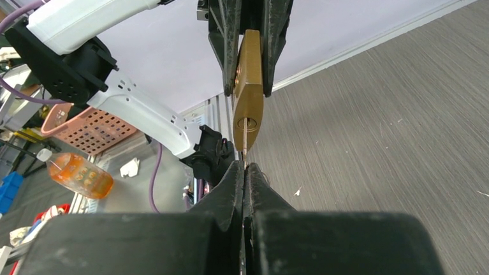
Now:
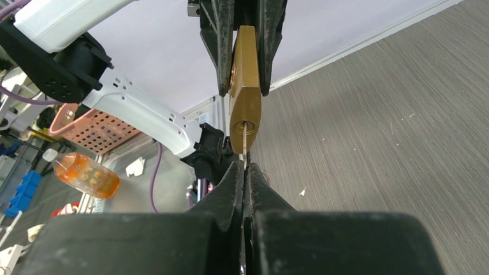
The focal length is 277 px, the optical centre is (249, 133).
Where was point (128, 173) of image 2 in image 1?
[122, 174]
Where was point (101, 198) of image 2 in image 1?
[95, 199]
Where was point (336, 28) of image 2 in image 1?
[328, 36]
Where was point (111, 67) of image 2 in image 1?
[117, 69]
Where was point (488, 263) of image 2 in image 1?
[468, 256]
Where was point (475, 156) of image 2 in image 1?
[457, 158]
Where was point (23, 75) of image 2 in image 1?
[26, 74]
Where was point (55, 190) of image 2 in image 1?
[39, 192]
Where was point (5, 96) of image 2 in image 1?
[4, 95]
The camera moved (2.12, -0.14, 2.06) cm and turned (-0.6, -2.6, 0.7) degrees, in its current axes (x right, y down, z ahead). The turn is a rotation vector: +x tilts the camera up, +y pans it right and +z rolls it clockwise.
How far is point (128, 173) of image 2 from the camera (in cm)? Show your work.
In image 1: (122, 174)
Lens distortion: small
With the camera's turn undone = (122, 174) rotated by (0.6, 2.6, -0.7) degrees = (138, 172)
Shift in x = 138 − 128 = 10 px
Pixels from centre = 138 − 249 = -111 px
Depth = (focal length × move right − pixels from centre × move ahead) ÷ shift = (277 × 2.12 − (-111) × 2.06) ÷ 10 = (587.24 − (-228.66)) ÷ 10 = 815.9 ÷ 10 = 81.6 cm
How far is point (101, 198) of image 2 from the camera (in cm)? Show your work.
In image 1: (95, 199)
Lens distortion: small
With the camera's turn undone = (95, 199) rotated by (0.6, 2.6, -0.7) degrees = (112, 196)
Shift in x = 112 − 101 = 11 px
Pixels from centre = 112 − 249 = -137 px
Depth = (focal length × move right − pixels from centre × move ahead) ÷ shift = (277 × 2.12 − (-137) × 2.06) ÷ 11 = (587.24 − (-282.22)) ÷ 11 = 869.46 ÷ 11 = 79.0 cm
